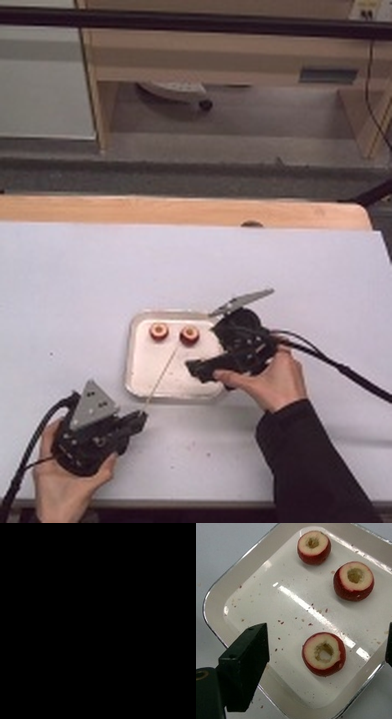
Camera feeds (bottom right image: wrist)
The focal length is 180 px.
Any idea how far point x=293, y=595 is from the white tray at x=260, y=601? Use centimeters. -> About 3.1cm
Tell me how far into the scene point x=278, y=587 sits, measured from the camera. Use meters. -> About 0.172m
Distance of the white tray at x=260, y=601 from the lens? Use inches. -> About 6.7in
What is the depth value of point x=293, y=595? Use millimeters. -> About 164mm
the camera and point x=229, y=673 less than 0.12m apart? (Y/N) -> Y
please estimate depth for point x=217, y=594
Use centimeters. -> About 17.6cm
